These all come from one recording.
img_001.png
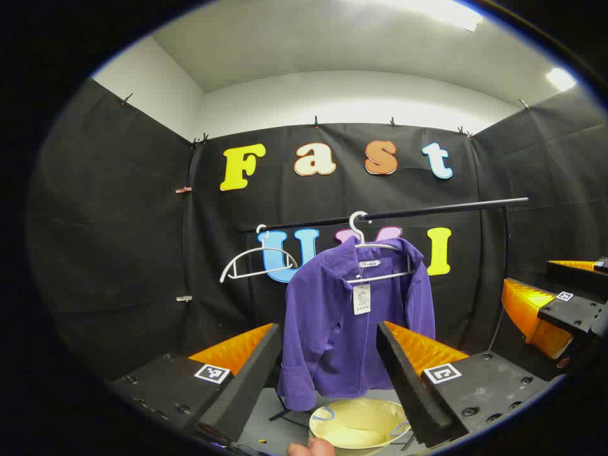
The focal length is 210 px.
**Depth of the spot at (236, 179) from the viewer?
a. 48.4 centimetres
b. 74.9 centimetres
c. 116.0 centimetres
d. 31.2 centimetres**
c

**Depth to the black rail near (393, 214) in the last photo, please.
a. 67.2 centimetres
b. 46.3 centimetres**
b

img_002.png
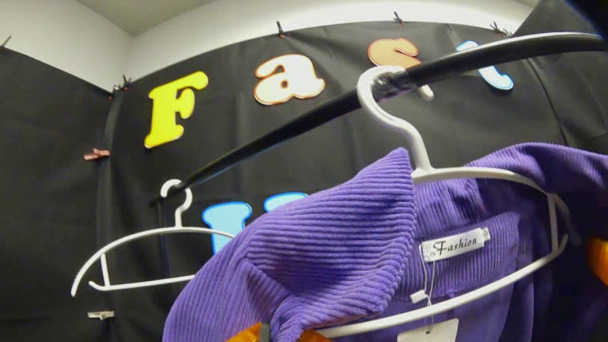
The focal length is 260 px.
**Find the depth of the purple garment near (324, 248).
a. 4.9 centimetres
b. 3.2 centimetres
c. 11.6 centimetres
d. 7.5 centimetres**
c

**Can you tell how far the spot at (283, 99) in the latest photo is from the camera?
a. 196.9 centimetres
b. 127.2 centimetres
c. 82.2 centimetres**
c

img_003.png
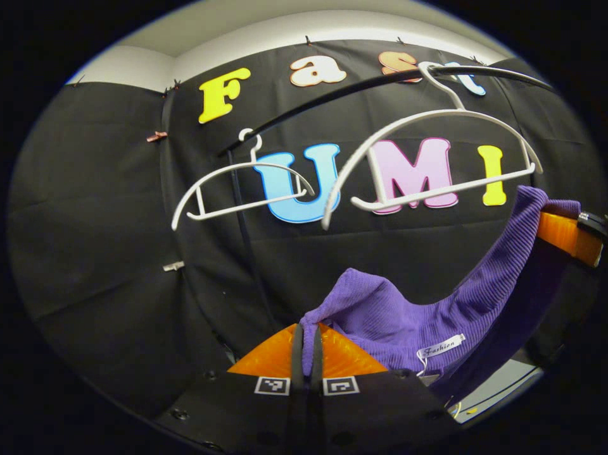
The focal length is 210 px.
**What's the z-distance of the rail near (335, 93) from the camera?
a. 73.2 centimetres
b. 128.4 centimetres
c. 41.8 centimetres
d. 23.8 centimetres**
d

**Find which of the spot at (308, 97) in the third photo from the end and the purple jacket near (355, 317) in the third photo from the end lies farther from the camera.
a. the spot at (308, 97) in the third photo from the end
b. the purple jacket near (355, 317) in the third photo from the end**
a

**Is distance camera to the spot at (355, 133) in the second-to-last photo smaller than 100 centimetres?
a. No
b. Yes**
b

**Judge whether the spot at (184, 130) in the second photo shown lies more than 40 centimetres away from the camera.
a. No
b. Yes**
b

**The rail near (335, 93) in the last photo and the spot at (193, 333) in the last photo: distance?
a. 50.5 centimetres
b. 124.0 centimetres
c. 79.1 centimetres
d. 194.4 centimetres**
b

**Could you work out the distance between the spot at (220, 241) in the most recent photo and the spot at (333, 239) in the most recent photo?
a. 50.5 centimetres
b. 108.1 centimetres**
a

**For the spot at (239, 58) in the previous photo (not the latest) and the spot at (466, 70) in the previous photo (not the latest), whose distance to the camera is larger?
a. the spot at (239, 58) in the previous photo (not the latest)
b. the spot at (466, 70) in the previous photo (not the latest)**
a

